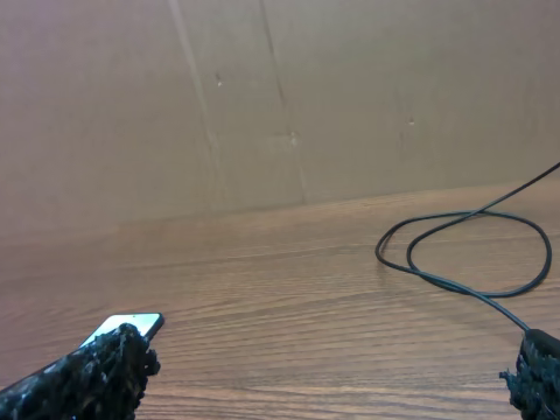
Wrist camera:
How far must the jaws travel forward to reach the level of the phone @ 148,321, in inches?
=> 10.0
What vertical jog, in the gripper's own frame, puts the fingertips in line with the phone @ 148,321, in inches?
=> down: 8.5
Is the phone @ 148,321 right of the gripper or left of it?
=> left
